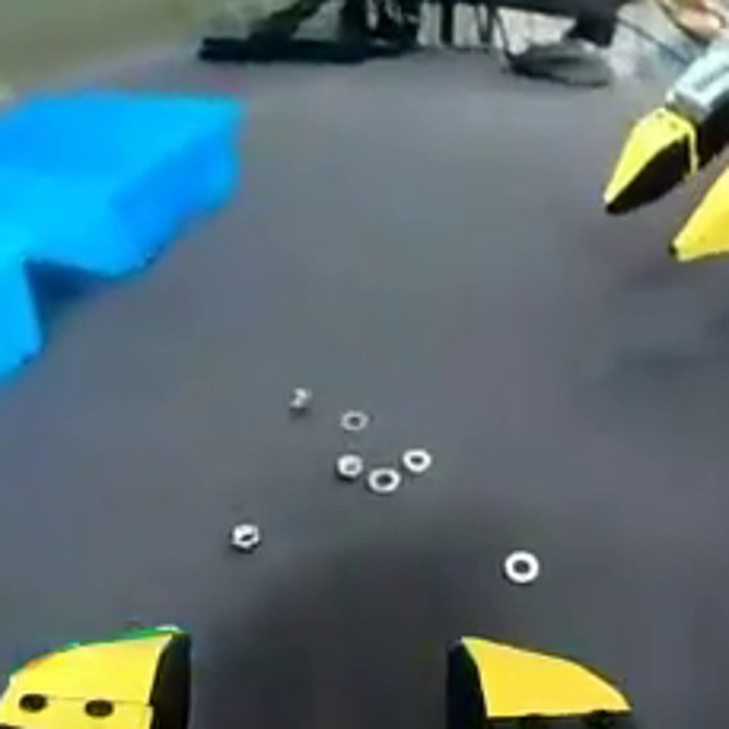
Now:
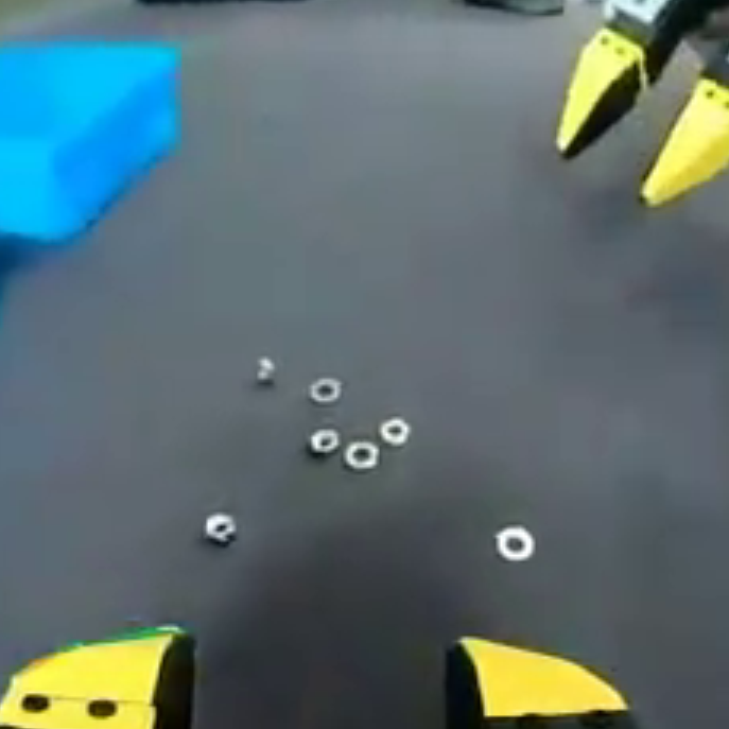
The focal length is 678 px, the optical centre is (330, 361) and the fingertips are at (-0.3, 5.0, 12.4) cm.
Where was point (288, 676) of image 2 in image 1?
[298, 684]
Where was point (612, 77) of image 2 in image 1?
[659, 148]
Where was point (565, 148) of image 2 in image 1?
[608, 203]
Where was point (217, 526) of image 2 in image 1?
[243, 536]
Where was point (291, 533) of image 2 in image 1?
[312, 547]
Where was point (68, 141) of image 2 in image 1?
[129, 183]
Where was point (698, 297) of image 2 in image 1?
[726, 356]
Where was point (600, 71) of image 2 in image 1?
[648, 143]
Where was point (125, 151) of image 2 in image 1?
[183, 197]
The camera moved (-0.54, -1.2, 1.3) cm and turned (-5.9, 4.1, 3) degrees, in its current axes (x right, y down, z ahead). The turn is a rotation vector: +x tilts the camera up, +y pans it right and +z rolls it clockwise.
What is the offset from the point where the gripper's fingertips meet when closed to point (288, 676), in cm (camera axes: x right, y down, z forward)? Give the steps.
In image 1: (298, 684)
Lens distortion: large, but it mostly cancels out here
Without the rotation = (298, 684) rotated by (5.9, -4.1, -3) degrees = (266, 606)
Disparity in y = 606 - 676 = -70 px
Pixels from centre = 606 - 361 = 245 px
Depth = (focal length * move down - pixels from centre * move ahead) / disparity = (678 * (-1.2) - 245 * 1.3) / (-70) = (-813.6 - 318.5) / (-70) = -1132.1 / (-70) = 16.2 cm
Right of the camera: about -1.1 cm
Down from the camera: about 8.2 cm
From the fingertips = (right, down, depth) - fingertips = (-1.1, 8.2, 16.2) - (-0.3, 5.0, 12.4) = (-0.8, 3.2, 3.8) cm
Between the fingers? no
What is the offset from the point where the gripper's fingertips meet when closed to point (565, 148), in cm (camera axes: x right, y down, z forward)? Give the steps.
In image 1: (608, 203)
Lens distortion: too large to triangulate
Estimated depth: about 24.1 cm
Right of the camera: about 9.0 cm
Down from the camera: about -8.2 cm
From the fingertips = (right, down, depth) - fingertips = (9.0, -8.2, 24.1) - (-0.3, 5.0, 12.4) = (9.3, -13.2, 11.7) cm
Between the fingers? no
